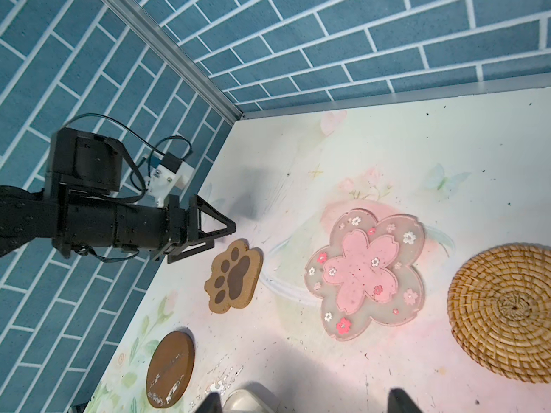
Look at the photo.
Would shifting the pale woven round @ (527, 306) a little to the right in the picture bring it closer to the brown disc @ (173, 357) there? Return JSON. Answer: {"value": "no"}
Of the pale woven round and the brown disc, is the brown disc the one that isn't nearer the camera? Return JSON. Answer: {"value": "yes"}
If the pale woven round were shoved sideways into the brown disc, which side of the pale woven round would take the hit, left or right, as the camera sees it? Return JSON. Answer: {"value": "left"}
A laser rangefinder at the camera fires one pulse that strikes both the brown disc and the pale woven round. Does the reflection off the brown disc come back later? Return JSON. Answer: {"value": "yes"}
